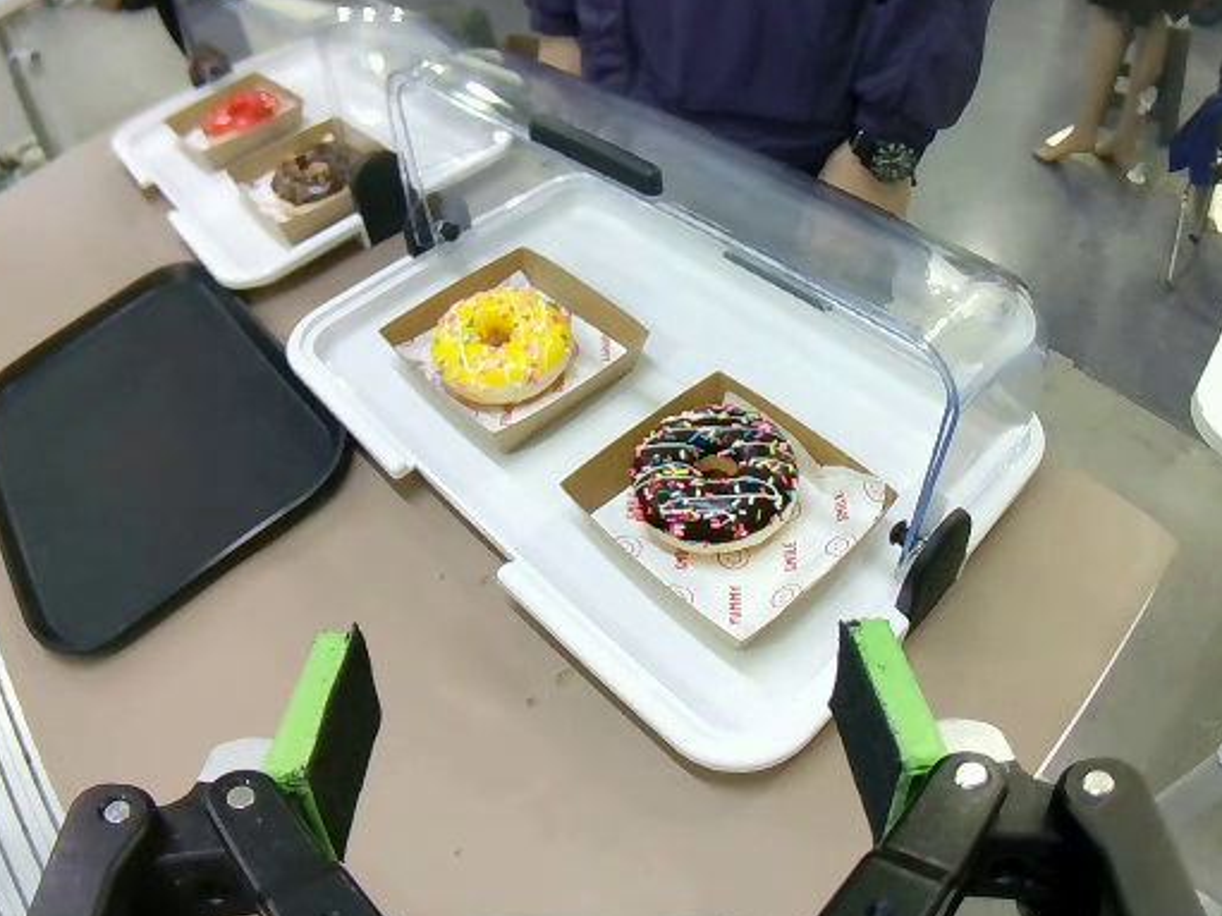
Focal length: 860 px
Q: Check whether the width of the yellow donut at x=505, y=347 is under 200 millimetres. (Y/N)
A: Y.
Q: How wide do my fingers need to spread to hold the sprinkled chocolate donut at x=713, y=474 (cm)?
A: Roughly 9.1 centimetres.
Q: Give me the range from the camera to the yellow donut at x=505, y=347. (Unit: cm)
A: 55.5 centimetres, roughly.
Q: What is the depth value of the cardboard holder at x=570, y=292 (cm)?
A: The camera is 61.2 centimetres from the cardboard holder at x=570, y=292.
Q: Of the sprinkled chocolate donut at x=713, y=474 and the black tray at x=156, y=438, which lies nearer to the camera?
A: Going with the sprinkled chocolate donut.
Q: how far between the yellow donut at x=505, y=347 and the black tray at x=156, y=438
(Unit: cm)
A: I get 27.6 centimetres.
